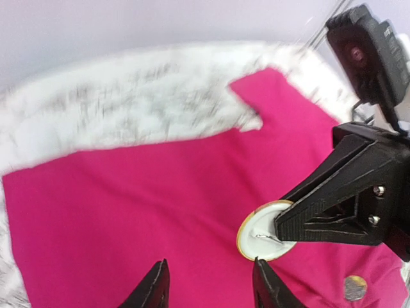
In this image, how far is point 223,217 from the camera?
0.252 metres

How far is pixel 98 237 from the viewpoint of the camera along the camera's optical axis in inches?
7.76

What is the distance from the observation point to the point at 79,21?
25.4 centimetres

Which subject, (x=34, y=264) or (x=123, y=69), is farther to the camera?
(x=123, y=69)

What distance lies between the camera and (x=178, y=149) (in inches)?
10.98

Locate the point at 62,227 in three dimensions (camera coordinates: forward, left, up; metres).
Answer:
(0.188, 0.158, -0.074)

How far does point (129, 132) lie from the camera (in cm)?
27.0

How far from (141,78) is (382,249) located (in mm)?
522

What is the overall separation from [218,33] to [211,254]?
1.475 ft

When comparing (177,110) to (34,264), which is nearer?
(34,264)

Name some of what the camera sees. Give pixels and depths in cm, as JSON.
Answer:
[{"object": "brooch", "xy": [259, 234], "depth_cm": 11.3}]

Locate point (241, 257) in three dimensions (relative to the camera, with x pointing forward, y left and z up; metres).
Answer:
(0.234, -0.038, -0.116)

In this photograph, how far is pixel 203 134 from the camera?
305 mm

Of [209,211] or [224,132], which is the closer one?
[209,211]

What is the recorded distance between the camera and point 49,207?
0.626 ft

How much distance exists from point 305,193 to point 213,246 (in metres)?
0.149

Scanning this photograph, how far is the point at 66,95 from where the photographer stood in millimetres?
264

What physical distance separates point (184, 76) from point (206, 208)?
8.86 inches
